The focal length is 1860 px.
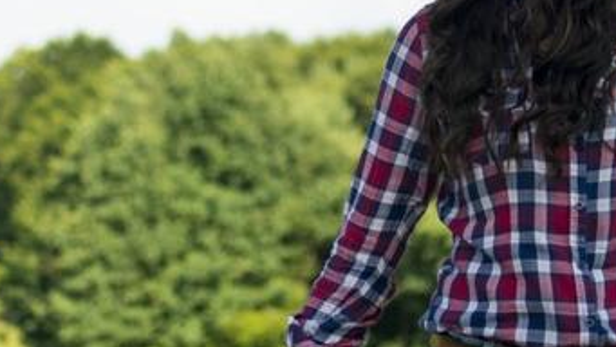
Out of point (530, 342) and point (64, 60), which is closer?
point (530, 342)

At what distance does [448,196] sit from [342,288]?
29 cm

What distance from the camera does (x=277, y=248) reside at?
1466 inches

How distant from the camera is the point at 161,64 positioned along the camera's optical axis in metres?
39.6

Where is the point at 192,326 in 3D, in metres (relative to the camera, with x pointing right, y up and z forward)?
(-2.26, -2.99, 36.37)

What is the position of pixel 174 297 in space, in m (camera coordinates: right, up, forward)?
(-2.64, -2.44, 36.66)

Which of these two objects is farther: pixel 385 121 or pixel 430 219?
pixel 430 219

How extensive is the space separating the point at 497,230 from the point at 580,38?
15.6 inches

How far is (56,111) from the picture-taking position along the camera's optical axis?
4950 centimetres

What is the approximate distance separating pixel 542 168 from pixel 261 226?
110ft

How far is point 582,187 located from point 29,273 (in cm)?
3886

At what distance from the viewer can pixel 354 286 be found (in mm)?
3699

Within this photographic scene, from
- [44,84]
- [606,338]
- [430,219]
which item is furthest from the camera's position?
[44,84]

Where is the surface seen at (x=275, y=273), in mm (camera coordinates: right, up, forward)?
(-652, -2009, 37287)

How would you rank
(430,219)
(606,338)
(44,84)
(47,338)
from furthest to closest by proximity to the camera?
1. (44,84)
2. (47,338)
3. (430,219)
4. (606,338)

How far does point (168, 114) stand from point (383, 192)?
1362 inches

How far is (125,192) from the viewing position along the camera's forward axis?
37.2m

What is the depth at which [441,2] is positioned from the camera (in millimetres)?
3702

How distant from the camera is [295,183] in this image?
124 feet

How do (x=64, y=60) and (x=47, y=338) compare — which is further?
(x=64, y=60)

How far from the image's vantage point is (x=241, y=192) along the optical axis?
37696 millimetres

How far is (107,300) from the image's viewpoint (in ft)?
120

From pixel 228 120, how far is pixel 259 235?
100 inches
